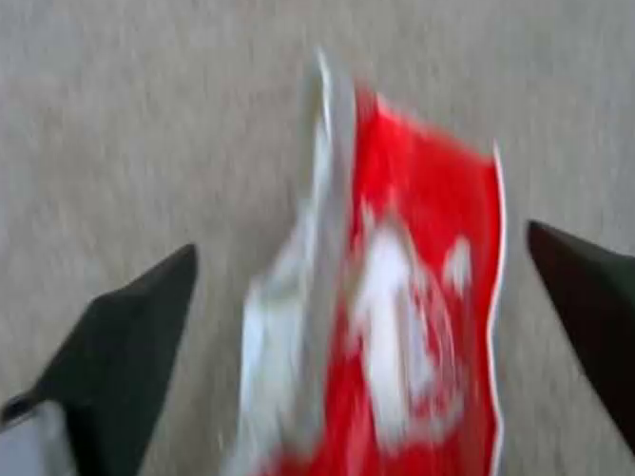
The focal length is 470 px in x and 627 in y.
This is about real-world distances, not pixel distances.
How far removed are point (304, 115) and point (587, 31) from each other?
6.09 inches

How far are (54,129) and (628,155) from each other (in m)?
0.228

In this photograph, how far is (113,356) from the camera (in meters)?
0.087

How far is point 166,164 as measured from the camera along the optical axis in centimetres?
16.8

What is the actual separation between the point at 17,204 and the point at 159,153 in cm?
4.6

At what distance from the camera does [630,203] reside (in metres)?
0.182

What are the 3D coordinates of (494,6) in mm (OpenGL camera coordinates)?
(90, 88, -231)

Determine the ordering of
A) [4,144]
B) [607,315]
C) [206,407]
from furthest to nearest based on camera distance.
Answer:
[4,144], [206,407], [607,315]

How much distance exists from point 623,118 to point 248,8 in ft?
0.566

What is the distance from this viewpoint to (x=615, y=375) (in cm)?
9.5

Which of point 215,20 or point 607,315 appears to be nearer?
point 607,315

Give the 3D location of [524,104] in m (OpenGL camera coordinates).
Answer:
(0.090, 0.044, -0.201)

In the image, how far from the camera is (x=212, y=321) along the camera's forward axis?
144mm

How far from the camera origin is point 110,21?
0.653 ft

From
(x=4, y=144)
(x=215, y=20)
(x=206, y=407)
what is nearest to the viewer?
(x=206, y=407)

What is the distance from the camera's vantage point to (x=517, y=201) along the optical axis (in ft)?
0.581

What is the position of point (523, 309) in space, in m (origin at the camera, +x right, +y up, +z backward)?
(0.068, -0.018, -0.156)

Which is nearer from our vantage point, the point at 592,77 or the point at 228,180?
the point at 228,180

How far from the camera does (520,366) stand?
0.484ft

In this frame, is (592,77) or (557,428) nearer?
(557,428)

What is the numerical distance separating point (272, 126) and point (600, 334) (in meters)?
0.122

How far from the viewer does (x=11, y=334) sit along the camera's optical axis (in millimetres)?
137

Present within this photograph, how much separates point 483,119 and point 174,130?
0.125 m
